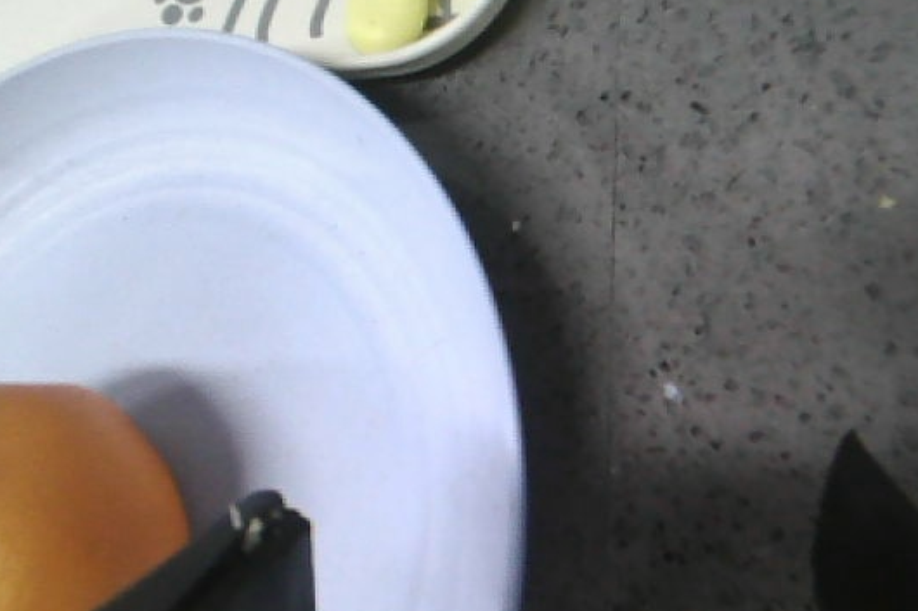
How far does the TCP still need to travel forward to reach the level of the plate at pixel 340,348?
Approx. 84 millimetres.
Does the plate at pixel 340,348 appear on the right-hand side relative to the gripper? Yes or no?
no
